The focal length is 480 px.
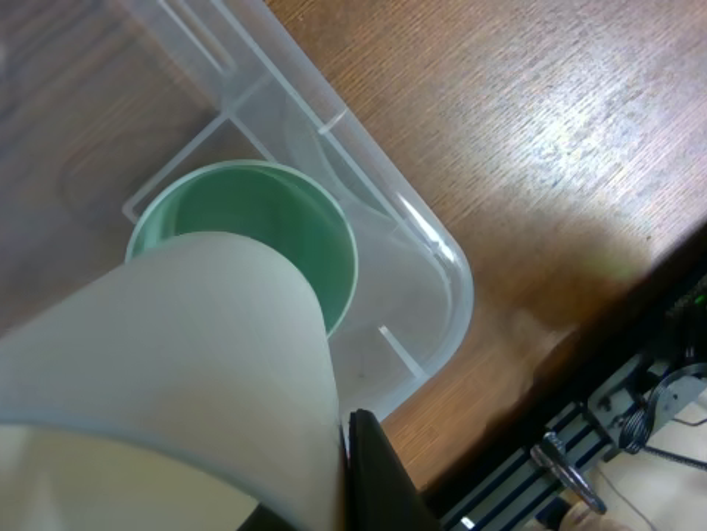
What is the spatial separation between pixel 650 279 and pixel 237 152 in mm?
285

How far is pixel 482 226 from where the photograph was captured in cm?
28.6

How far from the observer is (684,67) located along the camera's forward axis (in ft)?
0.96

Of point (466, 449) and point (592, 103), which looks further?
point (466, 449)

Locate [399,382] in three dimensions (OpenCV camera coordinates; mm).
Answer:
(29, 73, 301)

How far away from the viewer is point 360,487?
0.212 feet

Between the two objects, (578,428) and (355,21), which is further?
(578,428)

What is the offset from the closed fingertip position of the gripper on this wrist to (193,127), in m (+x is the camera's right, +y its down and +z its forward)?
(-0.075, -0.101, 0.135)

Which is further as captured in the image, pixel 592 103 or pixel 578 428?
pixel 578 428

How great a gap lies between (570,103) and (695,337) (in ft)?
0.57

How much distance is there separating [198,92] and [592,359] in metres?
0.30

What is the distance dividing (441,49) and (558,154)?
0.10 meters

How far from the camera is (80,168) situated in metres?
0.22

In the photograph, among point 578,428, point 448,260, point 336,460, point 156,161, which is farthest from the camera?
point 578,428

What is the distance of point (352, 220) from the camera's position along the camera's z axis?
0.27 m

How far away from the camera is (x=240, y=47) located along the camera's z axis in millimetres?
227

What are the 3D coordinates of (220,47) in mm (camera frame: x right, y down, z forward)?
(-63, -103, 225)

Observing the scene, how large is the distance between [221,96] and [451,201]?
136 mm

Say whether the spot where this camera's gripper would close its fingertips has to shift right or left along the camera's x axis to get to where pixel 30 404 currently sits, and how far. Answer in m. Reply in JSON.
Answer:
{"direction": "left", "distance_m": 0.042}

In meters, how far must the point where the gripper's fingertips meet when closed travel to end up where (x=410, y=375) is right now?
0.21

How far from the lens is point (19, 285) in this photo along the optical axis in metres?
0.23

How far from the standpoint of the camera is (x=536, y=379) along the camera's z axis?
1.078 ft

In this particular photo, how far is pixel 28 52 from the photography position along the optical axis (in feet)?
0.67

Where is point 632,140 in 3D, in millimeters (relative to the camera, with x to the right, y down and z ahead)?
(172, -77, 296)

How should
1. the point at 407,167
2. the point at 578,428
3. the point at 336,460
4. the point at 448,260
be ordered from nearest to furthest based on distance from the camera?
the point at 336,460, the point at 407,167, the point at 448,260, the point at 578,428

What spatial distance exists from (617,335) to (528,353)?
0.222ft

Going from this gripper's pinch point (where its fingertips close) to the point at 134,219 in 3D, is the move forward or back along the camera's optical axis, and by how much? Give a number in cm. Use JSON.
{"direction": "forward", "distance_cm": 14.0}
